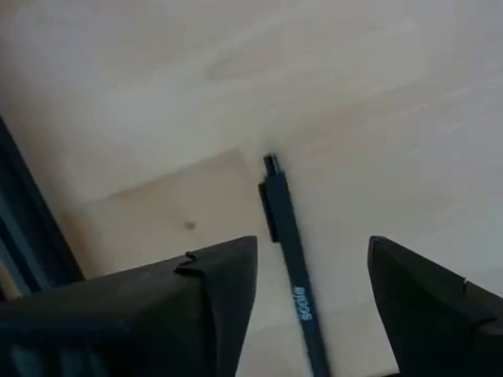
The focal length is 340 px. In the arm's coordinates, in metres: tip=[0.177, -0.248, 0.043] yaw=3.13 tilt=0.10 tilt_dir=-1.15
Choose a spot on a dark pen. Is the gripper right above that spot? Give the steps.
Dark pen: pixel (289, 251)
Where the gripper would land: (297, 204)
Error right in the picture ≈ -0.004 m
Error up in the picture ≈ -0.024 m
Picture right, in the arm's axes = (cos(yaw), sin(yaw)) = (cos(3.13), sin(3.13)) = (-1.000, 0.012)
Picture up, in the arm's axes = (-sin(yaw), cos(yaw)) = (-0.012, -1.000)
Move = error right · picture right + error up · picture up = -0.004 · (-1.000, 0.012) + (-0.024) · (-0.012, -1.000) = (0.004, 0.024) m
New position = tip + move = (0.177, -0.248) + (0.004, 0.024) = (0.181, -0.224) m
Length of the move = √(0.004² + 0.024²) = 0.024 m
Lined up (within 0.02 m)? 0.024 ≥ 0.02, so no
